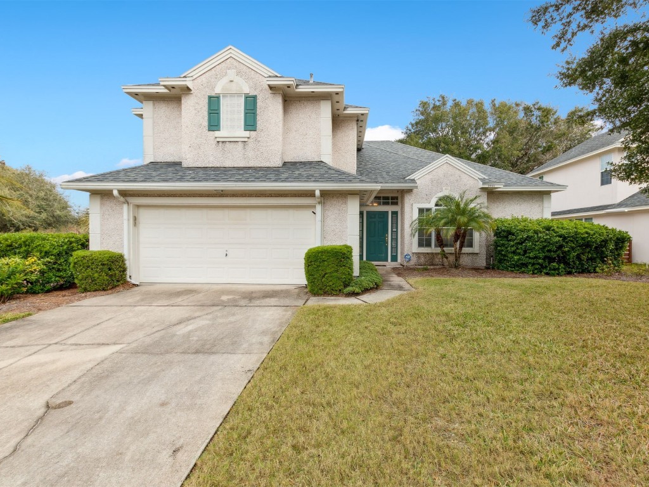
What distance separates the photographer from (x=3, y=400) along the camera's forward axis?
304 centimetres

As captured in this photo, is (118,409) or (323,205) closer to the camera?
(118,409)

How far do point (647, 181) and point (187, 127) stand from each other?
38.0 feet

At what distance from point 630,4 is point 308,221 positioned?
8.26m

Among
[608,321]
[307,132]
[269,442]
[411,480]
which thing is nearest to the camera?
[411,480]

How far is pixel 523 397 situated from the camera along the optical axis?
2671 mm

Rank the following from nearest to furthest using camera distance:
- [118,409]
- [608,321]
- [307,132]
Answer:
[118,409]
[608,321]
[307,132]

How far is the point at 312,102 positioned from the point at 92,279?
795 centimetres

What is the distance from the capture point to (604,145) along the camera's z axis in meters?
15.3

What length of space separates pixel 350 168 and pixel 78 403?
10.2m

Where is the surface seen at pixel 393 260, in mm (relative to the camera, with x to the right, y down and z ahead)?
(3015, 746, 12500)

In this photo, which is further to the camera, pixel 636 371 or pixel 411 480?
pixel 636 371

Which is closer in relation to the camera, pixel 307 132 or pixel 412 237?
pixel 307 132

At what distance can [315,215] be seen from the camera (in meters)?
8.22

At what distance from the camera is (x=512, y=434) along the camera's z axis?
86.8 inches

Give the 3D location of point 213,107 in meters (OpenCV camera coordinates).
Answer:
(-3.39, -4.20, 9.24)

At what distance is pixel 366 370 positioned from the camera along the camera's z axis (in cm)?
331

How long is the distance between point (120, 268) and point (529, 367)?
9354 millimetres

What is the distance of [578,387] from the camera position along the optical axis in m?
2.77

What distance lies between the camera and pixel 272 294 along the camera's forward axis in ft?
24.2

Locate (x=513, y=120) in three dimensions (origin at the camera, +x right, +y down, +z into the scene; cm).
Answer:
(1674, -1087, 2490)

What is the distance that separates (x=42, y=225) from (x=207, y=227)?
21.2 meters

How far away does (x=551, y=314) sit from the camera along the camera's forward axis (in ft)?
16.7
